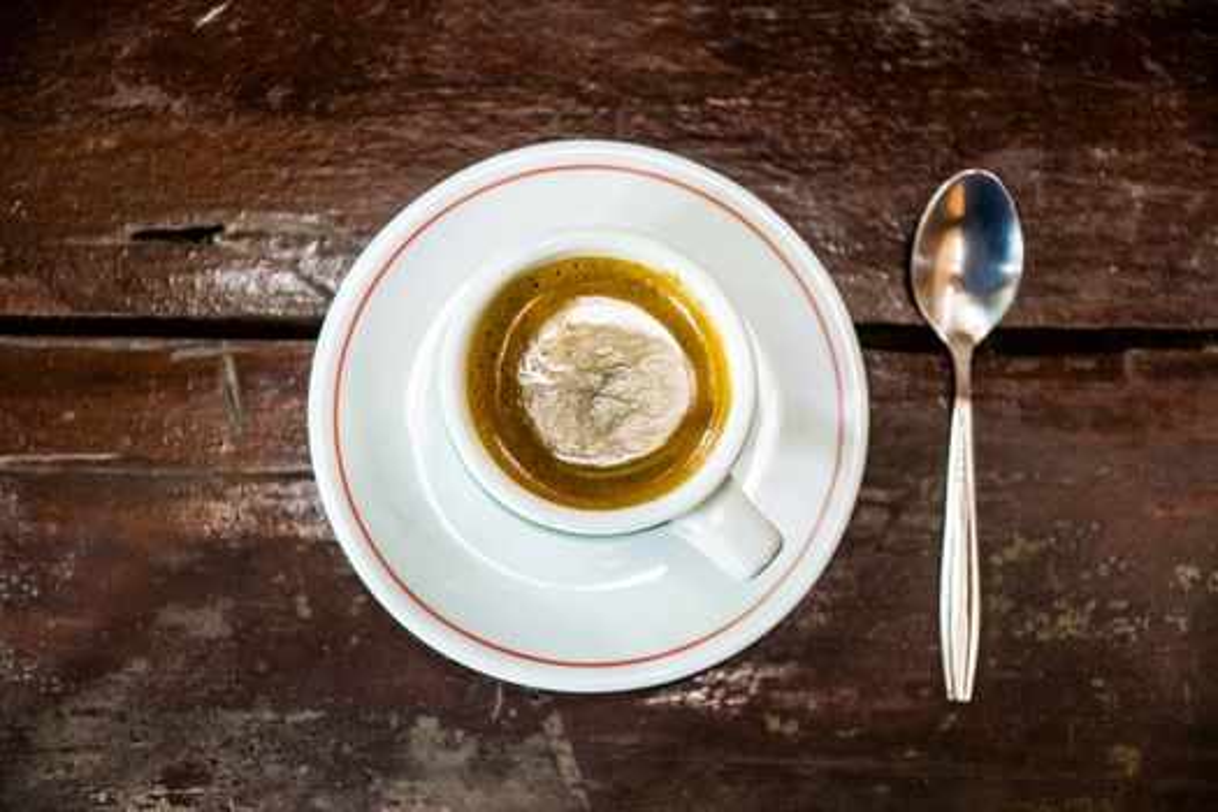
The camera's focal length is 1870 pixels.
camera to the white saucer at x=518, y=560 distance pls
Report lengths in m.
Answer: 0.408 m
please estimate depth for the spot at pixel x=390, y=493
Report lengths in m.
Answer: 0.407 m
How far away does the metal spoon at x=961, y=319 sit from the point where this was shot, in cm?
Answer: 42.8 cm
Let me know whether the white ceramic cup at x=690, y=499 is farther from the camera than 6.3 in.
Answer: Yes
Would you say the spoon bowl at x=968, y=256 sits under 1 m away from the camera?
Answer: Yes
